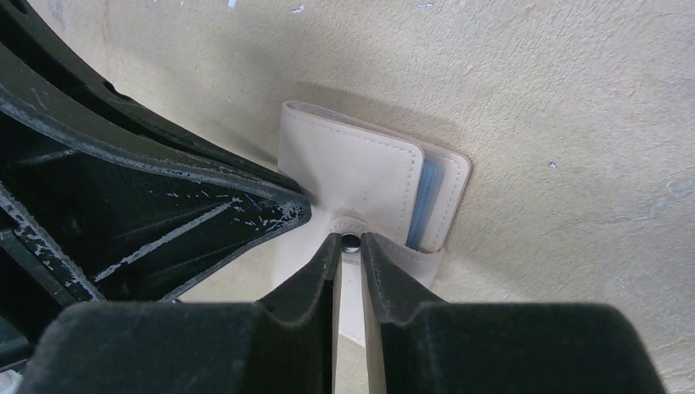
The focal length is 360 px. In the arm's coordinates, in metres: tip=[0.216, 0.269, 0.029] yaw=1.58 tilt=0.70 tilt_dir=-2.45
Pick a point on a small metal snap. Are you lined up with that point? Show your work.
Small metal snap: at (351, 241)
Spot straight below the gripper: (373, 219)
Offset right in the image ≈ 0.000 m
Offset up in the image ≈ -0.001 m
Image right, in the arm's axes = (cos(yaw), sin(yaw)) = (cos(1.58), sin(1.58)) = (-0.009, 1.000)
Image up, in the arm's axes = (-sin(yaw), cos(yaw)) = (-1.000, -0.009)
Move = offset right × image right + offset up × image up = 0.000 × (-0.009, 1.000) + (-0.001) × (-1.000, -0.009) = (0.001, 0.000) m
Goal = tip + move = (0.216, 0.269) + (0.001, 0.000) = (0.217, 0.269) m
Distance to move = √(0.001² + 0.000²) = 0.001 m
Lined up (within 0.02 m)? 0.001 < 0.02, so yes
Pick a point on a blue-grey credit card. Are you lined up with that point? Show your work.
Blue-grey credit card: at (430, 176)
Spot straight below the gripper: (373, 219)
Offset right in the image ≈ 0.028 m
Offset up in the image ≈ 0.028 m
Image right, in the arm's axes = (cos(yaw), sin(yaw)) = (cos(1.58), sin(1.58)) = (-0.009, 1.000)
Image up, in the arm's axes = (-sin(yaw), cos(yaw)) = (-1.000, -0.009)
Move = offset right × image right + offset up × image up = 0.028 × (-0.009, 1.000) + 0.028 × (-1.000, -0.009) = (-0.028, 0.028) m
Goal = tip + move = (0.216, 0.269) + (-0.028, 0.028) = (0.188, 0.297) m
Distance to move = √((-0.028)² + 0.028²) = 0.040 m
Lined up (within 0.02 m)? 0.040 ≥ 0.02, so no
